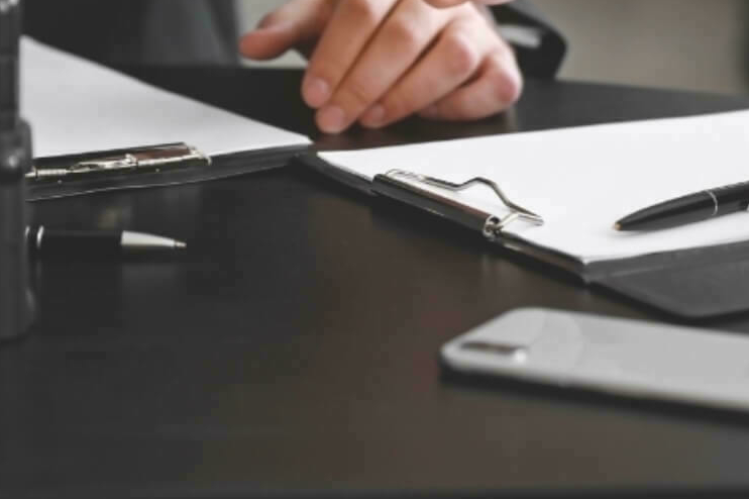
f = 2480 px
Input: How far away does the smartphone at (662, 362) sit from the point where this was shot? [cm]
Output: 77.2 cm
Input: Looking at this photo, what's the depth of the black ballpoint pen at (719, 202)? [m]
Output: 0.927 m
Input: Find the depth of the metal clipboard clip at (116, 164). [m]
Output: 1.015 m
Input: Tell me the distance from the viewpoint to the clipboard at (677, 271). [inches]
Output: 34.1 in
